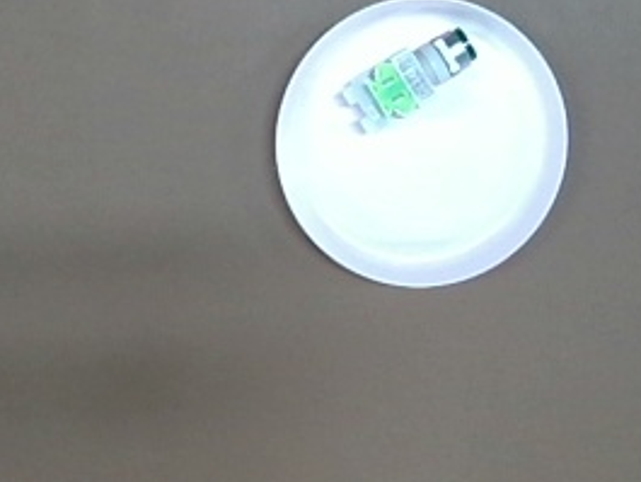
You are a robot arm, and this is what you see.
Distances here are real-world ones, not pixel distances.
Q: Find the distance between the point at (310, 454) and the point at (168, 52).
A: About 28.5 cm
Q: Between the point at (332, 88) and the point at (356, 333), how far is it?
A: About 16.2 cm
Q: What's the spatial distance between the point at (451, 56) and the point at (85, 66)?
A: About 23.2 cm
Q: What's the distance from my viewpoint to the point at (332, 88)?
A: About 59.9 cm
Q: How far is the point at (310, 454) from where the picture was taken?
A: About 64.1 cm
